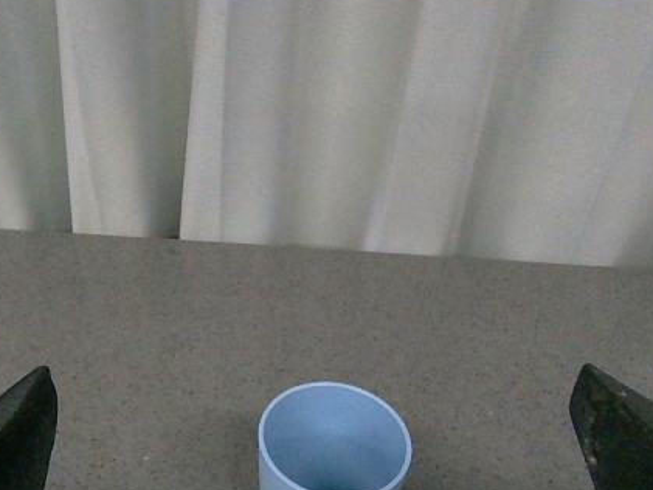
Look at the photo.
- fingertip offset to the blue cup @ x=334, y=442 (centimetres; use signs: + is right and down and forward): [4.3, 21.3, 19.0]
